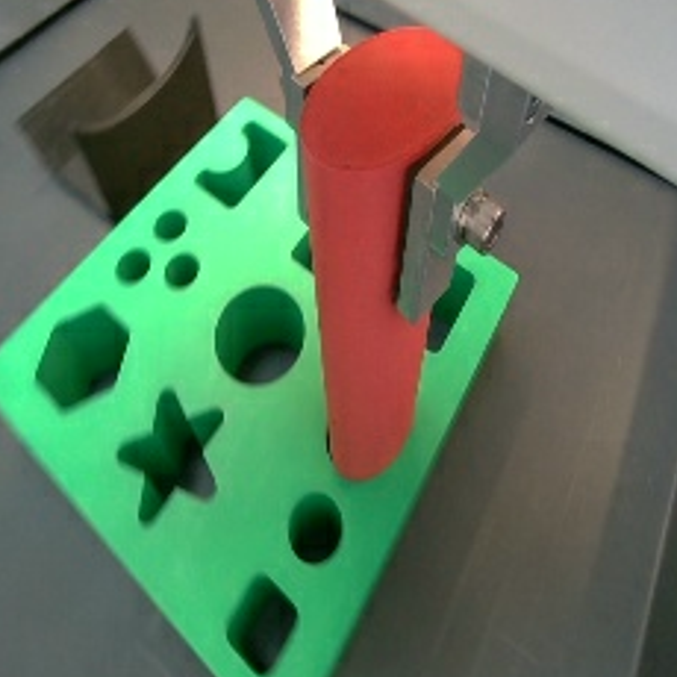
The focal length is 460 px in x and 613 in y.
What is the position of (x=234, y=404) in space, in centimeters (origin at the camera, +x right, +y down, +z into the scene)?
(-5.6, 2.7, 24.9)

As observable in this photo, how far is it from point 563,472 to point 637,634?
7.2 cm

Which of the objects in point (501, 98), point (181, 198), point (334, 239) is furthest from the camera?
point (181, 198)

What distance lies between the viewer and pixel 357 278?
13.6 centimetres

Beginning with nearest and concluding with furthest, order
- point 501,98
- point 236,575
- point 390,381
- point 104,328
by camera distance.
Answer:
point 501,98
point 390,381
point 236,575
point 104,328

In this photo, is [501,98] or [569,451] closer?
[501,98]

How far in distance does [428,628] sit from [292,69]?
22.0cm

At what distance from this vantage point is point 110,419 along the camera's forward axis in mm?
246

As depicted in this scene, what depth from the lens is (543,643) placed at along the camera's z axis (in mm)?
245

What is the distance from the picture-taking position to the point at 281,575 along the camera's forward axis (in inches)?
8.39

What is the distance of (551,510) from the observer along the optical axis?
0.896 feet

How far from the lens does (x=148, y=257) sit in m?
0.295

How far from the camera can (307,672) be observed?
0.197 m

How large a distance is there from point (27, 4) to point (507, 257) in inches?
20.67

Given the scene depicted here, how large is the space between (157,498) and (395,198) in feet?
0.636

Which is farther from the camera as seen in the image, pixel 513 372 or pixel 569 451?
pixel 513 372

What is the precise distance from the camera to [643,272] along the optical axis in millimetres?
344

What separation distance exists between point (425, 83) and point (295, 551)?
0.612 ft

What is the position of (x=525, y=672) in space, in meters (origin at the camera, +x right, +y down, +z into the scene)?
(0.098, 0.131, 0.239)

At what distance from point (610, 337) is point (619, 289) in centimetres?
3.5

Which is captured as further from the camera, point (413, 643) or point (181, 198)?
point (181, 198)

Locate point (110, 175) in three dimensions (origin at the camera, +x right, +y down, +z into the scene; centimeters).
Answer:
(-16.9, -9.1, 34.0)

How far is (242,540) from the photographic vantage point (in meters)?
0.220
